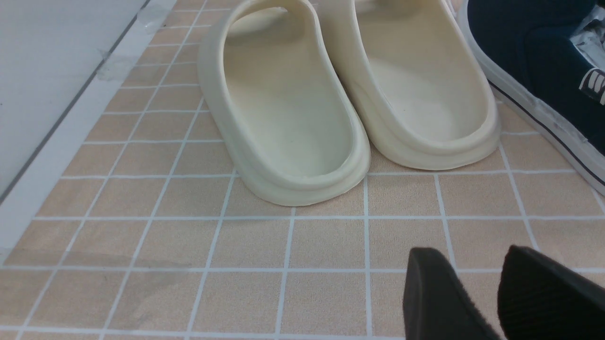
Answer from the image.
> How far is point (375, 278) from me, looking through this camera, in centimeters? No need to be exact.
24 cm.
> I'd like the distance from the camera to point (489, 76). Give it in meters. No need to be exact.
0.35 m.
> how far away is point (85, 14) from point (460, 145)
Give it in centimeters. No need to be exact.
56 cm.
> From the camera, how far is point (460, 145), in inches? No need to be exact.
11 in.
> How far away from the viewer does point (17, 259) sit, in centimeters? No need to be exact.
29 cm.
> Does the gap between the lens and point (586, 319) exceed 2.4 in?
Yes.
